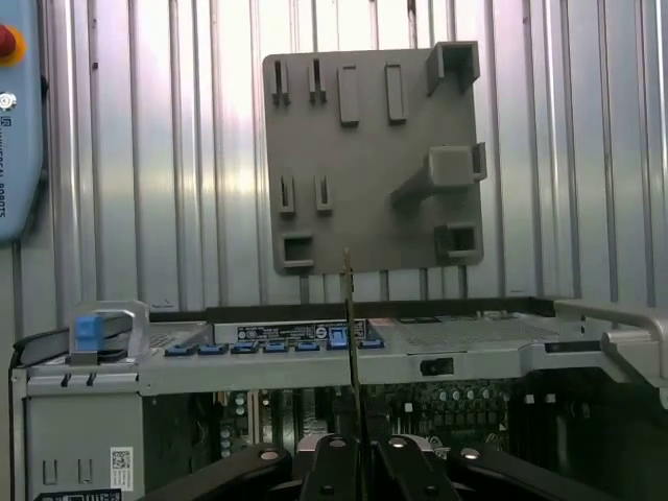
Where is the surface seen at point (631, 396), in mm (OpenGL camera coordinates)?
(220, -102, -299)

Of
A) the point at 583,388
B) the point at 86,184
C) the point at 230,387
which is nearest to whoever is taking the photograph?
the point at 230,387

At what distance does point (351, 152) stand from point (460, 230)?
128 mm

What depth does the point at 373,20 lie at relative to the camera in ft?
1.364

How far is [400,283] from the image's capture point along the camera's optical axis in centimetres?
41.0

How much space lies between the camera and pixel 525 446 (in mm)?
393

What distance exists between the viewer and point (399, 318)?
0.386 meters

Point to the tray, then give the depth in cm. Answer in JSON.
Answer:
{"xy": [364, 158], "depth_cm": 40.3}

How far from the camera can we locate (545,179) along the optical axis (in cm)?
41.8

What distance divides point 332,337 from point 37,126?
0.331 m

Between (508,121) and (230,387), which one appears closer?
(230,387)

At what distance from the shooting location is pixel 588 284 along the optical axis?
0.417 meters

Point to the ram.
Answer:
(349,344)

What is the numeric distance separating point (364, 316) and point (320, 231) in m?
0.092

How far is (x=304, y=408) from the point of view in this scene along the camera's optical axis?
38.5 centimetres

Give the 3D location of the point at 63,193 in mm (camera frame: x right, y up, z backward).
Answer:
(-261, 61, -398)

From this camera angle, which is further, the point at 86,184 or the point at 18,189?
the point at 86,184

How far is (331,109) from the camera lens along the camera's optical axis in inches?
15.86

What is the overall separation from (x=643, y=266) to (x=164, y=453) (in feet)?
1.543
